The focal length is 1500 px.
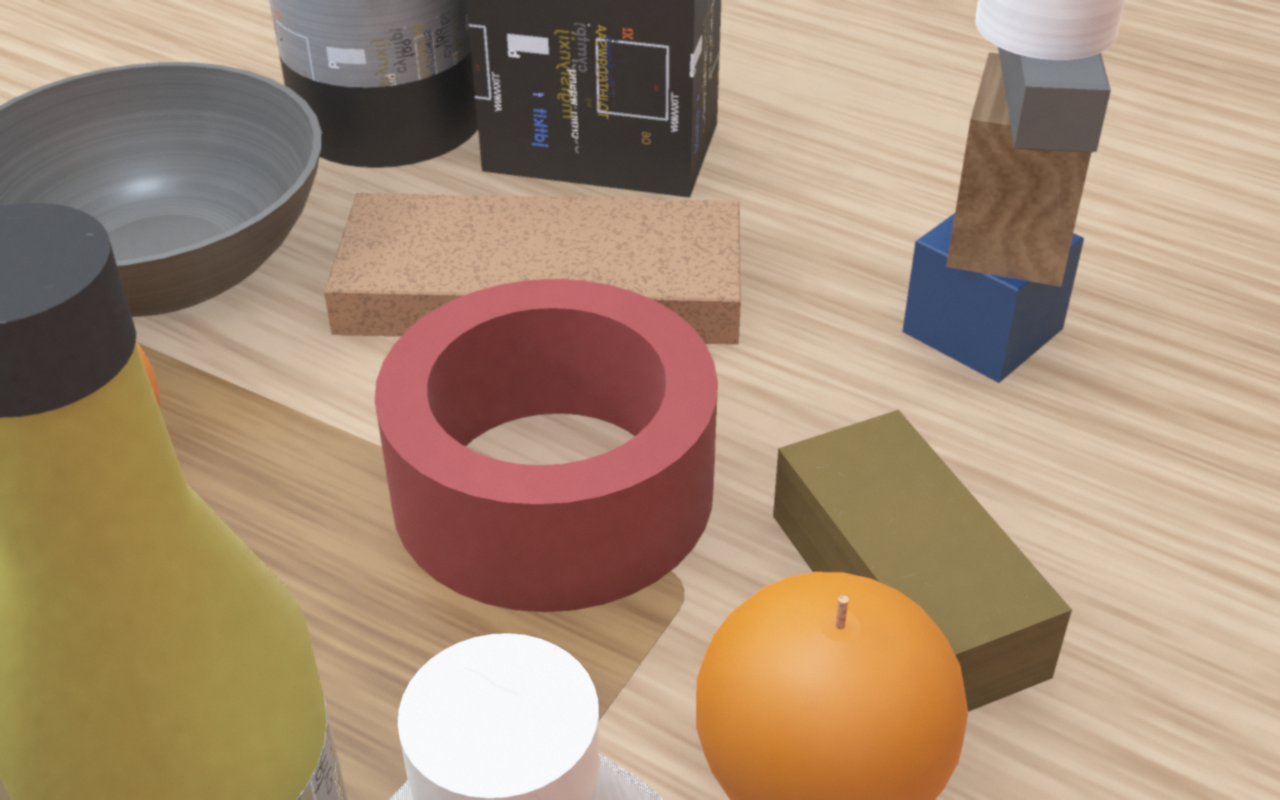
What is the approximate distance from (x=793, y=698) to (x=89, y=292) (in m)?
0.213

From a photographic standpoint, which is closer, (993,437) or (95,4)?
(993,437)

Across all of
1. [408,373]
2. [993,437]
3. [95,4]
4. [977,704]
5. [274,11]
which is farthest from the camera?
[95,4]

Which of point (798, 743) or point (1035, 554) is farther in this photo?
point (1035, 554)

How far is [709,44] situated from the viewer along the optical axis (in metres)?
0.629

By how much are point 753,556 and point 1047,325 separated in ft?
0.512

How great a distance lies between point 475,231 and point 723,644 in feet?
0.816

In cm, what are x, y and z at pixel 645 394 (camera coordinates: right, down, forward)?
(0.2, -0.2, 50.9)

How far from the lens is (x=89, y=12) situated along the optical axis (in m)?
0.769

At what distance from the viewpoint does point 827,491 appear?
46.4 centimetres

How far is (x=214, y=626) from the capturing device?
0.256m

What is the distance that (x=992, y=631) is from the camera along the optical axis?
0.422 meters

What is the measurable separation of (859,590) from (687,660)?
0.270 feet

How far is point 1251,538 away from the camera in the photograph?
19.33 inches

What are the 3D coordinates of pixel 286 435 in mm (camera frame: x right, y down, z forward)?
(-125, 13, 529)

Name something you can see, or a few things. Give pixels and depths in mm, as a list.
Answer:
- bowl (167, 170): 633 mm

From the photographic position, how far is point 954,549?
1.462 feet

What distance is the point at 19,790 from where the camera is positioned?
0.862ft
